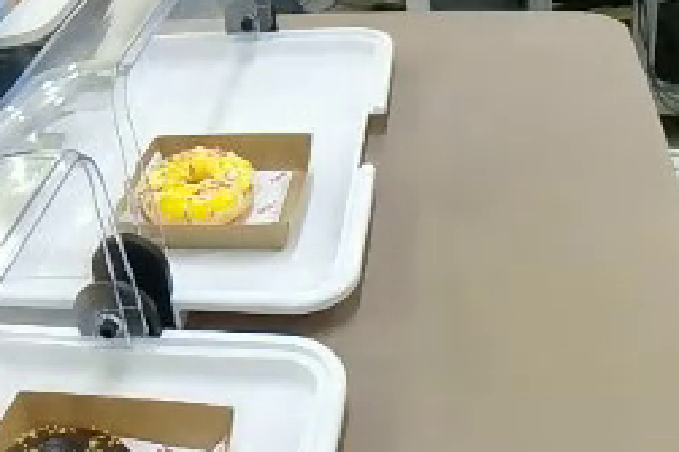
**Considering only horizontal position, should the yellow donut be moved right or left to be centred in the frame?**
right

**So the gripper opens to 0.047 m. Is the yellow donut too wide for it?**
yes

